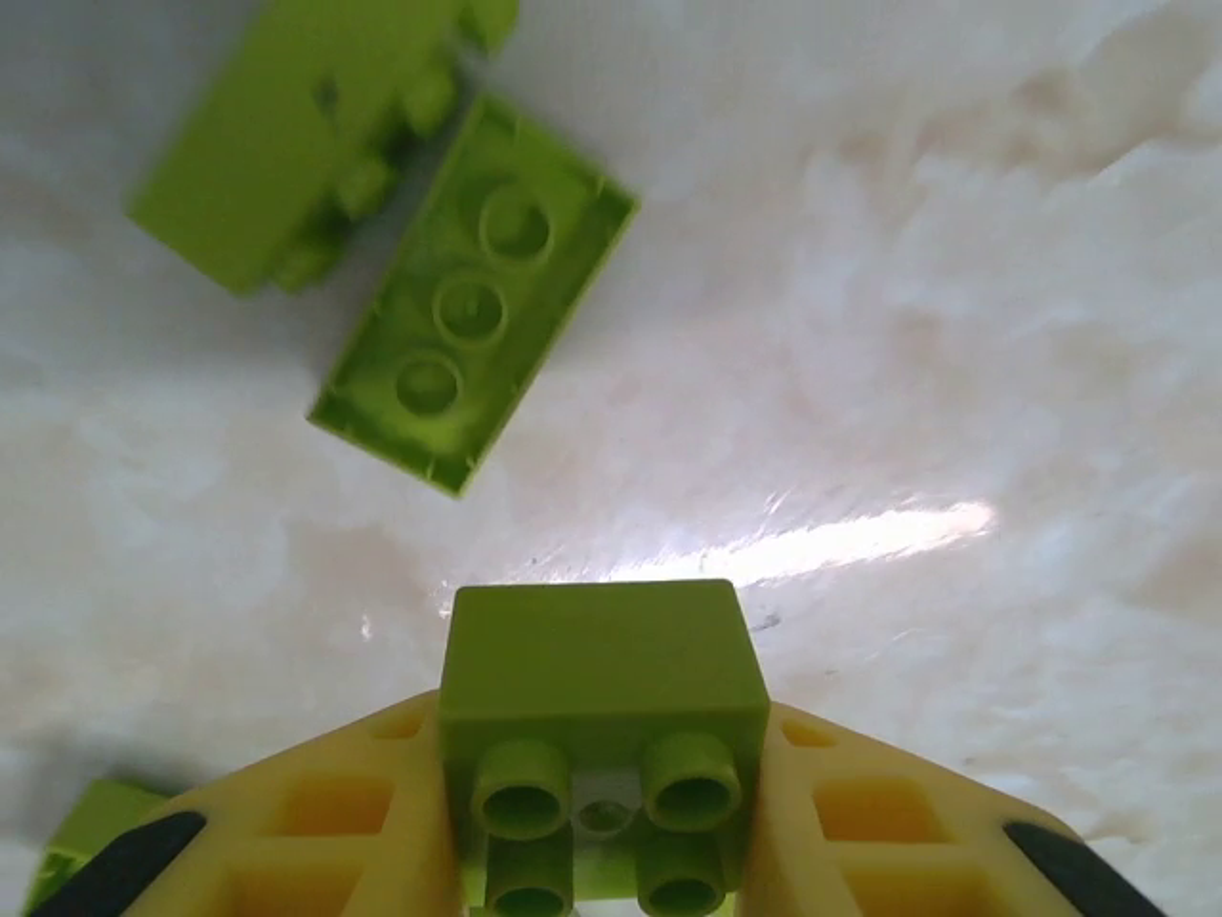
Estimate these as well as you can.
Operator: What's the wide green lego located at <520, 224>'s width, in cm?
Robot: 3.1 cm
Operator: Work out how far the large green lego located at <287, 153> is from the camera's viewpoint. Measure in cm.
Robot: 10.3 cm
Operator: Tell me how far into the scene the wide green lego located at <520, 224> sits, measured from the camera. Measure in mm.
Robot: 129 mm
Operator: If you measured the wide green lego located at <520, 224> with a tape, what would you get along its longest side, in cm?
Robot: 6.3 cm
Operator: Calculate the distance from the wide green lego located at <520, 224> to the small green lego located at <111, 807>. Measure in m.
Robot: 0.149 m
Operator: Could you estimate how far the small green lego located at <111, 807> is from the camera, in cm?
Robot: 15.9 cm
